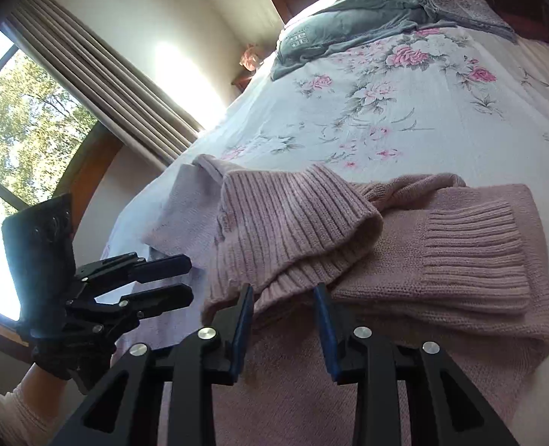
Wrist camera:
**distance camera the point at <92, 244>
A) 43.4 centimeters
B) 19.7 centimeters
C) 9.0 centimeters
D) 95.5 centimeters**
D

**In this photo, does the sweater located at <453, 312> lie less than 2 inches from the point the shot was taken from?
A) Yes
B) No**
B

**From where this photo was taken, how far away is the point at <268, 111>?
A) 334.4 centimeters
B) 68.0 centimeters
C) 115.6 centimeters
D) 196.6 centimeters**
B

